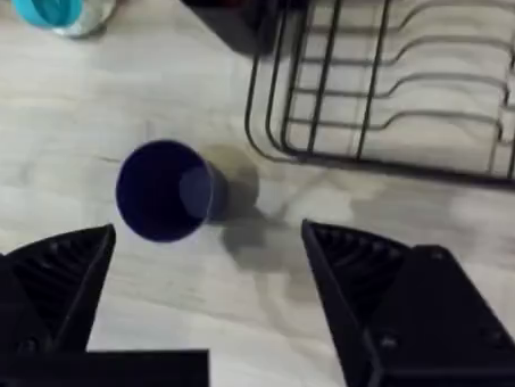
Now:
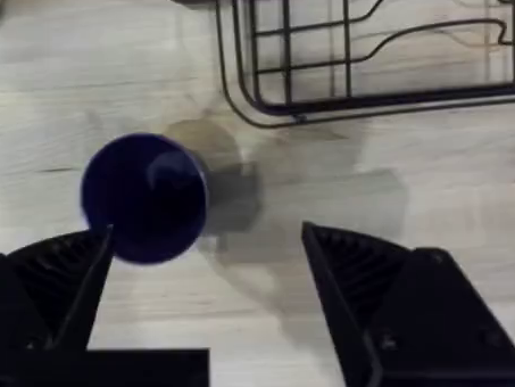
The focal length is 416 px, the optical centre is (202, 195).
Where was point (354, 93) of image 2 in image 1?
[363, 155]
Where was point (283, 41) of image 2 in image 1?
[315, 100]
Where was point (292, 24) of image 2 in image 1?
[327, 88]
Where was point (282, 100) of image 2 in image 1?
[304, 147]
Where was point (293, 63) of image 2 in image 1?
[321, 119]
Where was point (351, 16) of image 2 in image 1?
[376, 91]
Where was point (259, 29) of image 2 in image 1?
[299, 86]
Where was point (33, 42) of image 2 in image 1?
[121, 58]
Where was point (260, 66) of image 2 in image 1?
[292, 116]
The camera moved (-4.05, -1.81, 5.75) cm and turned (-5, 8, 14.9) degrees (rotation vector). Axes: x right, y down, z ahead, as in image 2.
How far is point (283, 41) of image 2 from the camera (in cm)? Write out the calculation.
Match in image 1: (315, 100)
Lens distortion: small
Corrected for the turn = (315, 100) rotated by (5, -8, -14.9) degrees = (225, 45)
Shift in x = 225 - 283 = -58 px
Pixels from centre = 225 - 202 = 23 px
Depth = (focal length * move right - pixels from centre * move ahead) / shift = (416 * (-4.05) - 23 * 5.75) / (-58) = (-1684.8 - 132.25) / (-58) = -1817.05 / (-58) = 31.3 cm
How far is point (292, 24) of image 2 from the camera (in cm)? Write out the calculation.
Match in image 1: (327, 88)
Lens distortion: small
Corrected for the turn = (327, 88) rotated by (5, -8, -14.9) degrees = (233, 31)
Shift in x = 233 - 292 = -59 px
Pixels from centre = 233 - 202 = 31 px
Depth = (focal length * move right - pixels from centre * move ahead) / shift = (416 * (-4.05) - 31 * 5.75) / (-59) = (-1684.8 - 178.25) / (-59) = -1863.05 / (-59) = 31.6 cm
